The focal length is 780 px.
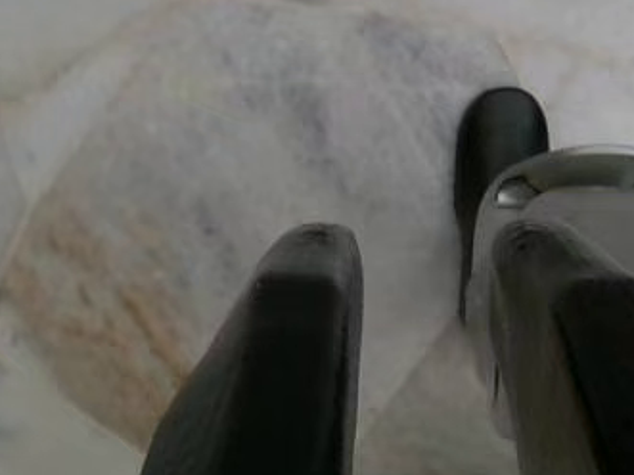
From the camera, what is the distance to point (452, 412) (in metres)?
0.64

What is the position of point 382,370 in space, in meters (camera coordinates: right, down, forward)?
(0.054, 0.108, 0.636)

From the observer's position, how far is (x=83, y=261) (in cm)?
65.5

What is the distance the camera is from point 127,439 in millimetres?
671

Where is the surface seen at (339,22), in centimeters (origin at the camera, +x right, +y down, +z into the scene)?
(1.8, -17.0, 60.5)

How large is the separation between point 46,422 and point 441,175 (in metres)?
0.39

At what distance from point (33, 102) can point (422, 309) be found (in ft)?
1.17

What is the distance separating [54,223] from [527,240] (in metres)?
0.61

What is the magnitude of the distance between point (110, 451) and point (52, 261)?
166mm

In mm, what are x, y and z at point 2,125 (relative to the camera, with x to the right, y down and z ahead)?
(-255, -92, 644)

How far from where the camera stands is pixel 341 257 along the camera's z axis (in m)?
0.09

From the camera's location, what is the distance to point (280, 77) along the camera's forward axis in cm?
61.5

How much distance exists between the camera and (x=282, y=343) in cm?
6.9

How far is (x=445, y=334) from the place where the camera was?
62.6 cm

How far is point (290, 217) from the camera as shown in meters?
0.63

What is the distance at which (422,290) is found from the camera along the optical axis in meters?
0.62

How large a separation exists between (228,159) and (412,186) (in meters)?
0.15

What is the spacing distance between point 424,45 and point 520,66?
0.08m
